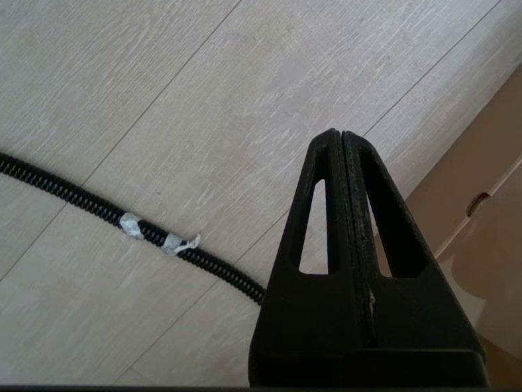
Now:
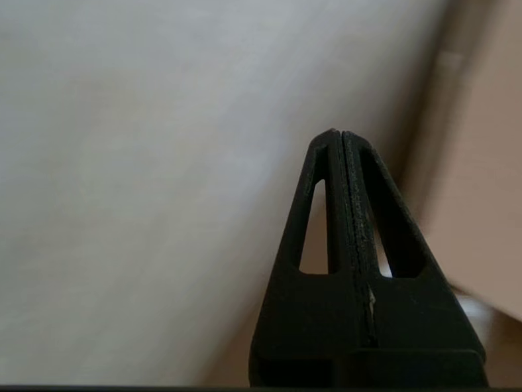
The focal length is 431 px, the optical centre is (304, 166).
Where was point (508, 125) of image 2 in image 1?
out of view
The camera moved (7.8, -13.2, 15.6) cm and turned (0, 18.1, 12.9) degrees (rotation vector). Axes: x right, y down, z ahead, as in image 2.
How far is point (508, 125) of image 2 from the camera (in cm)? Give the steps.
In image 1: out of view, so can't triangulate
Depth by eye ≈ 32.5 cm
